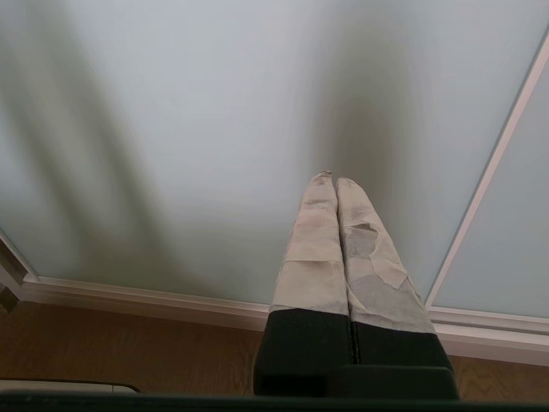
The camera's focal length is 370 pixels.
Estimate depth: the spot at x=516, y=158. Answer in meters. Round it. 0.44 m
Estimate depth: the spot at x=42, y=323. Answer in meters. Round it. 0.87 m
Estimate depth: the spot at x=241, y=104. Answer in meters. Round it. 0.45 m
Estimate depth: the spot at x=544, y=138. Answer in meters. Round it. 0.41 m
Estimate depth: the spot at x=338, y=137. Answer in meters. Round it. 0.46 m
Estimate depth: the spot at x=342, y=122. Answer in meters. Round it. 0.44 m
